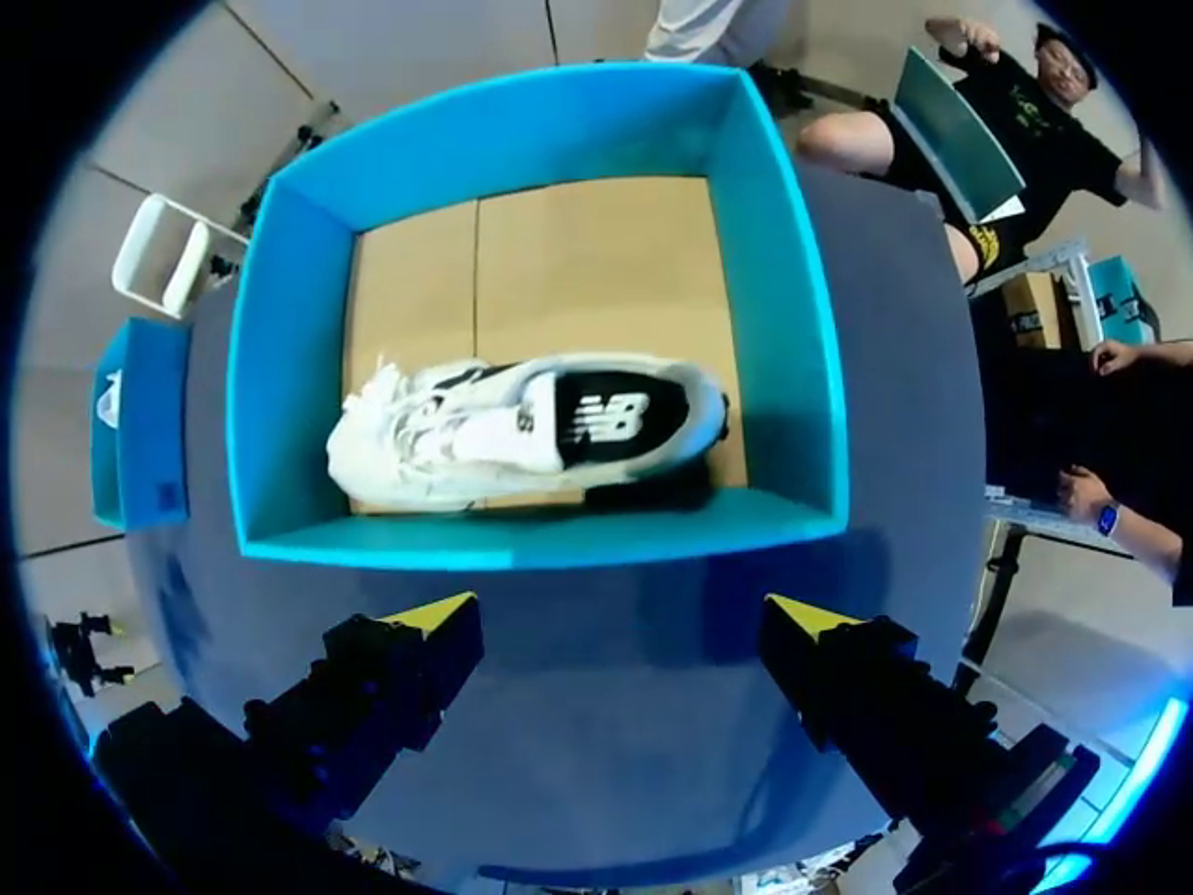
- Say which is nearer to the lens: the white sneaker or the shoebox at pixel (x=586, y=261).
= white sneaker
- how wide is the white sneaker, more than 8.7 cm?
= No
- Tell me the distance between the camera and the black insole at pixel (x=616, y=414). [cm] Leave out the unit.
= 25.3
